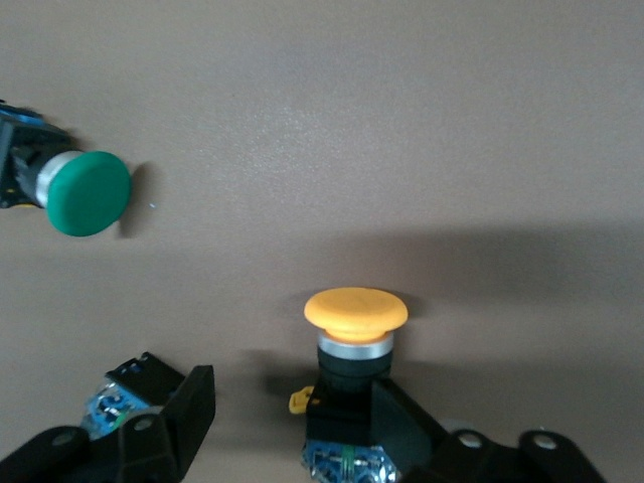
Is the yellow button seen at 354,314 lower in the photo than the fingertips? No
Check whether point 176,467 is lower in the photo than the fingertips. Yes
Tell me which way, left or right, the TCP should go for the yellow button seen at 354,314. Right
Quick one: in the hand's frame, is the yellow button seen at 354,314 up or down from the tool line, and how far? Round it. Up by 4 cm
